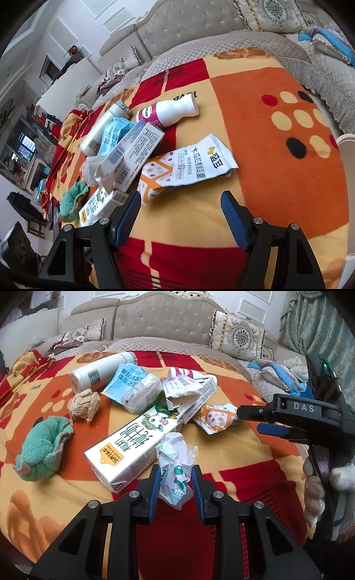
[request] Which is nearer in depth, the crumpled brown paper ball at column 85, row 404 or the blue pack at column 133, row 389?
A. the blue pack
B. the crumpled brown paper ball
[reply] A
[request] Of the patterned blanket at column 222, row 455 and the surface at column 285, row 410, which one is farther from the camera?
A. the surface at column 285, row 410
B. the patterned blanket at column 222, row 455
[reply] B
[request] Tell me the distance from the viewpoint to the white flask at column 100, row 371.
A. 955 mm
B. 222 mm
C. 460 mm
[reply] B
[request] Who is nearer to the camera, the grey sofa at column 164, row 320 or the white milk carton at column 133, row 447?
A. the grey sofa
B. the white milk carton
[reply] B
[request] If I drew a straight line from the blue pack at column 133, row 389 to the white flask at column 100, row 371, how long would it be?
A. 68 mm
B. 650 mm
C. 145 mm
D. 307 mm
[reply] C
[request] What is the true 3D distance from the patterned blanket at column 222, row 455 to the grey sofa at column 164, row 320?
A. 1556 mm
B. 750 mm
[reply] A
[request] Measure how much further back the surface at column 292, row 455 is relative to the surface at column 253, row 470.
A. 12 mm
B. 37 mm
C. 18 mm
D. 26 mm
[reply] B
